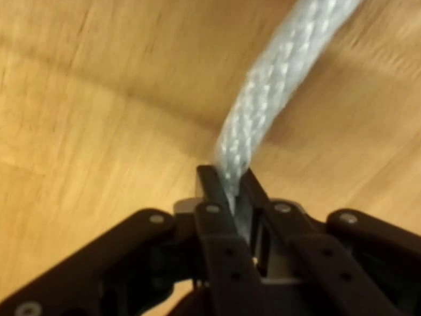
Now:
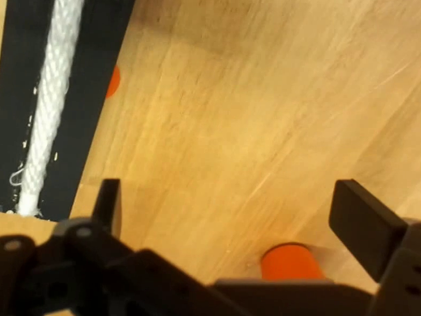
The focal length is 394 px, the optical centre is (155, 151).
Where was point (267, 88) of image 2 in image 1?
[101, 220]
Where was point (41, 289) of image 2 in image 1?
on the gripper
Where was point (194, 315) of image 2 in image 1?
on the gripper
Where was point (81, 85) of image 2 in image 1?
out of view
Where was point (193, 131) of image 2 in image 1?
[16, 252]
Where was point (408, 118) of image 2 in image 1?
hidden
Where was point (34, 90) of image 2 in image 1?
out of view
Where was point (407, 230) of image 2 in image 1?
on the gripper
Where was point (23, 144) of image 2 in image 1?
out of view
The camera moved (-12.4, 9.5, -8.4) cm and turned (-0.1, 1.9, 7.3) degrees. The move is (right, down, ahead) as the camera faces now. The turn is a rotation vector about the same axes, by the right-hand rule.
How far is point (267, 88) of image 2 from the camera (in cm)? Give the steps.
Match in image 1: (101, 220)
Lens distortion: small
Without the rotation = (101, 220) rotated by (0.1, -1.9, -7.3) degrees = (97, 227)
Disparity in x = 97 - 267 = -170 px
Pixels from centre = 97 - 155 = -58 px
Depth = (focal length * move right - pixels from centre * move ahead) / disparity = (394 * (-12.4) - (-58) * (-8.4)) / (-170) = (-4885.6 - 487.2) / (-170) = -5372.8 / (-170) = 31.6 cm
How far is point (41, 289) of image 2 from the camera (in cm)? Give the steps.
Match in image 1: it moves with the camera, so can't triangulate
Estimated depth ~ 11.0 cm
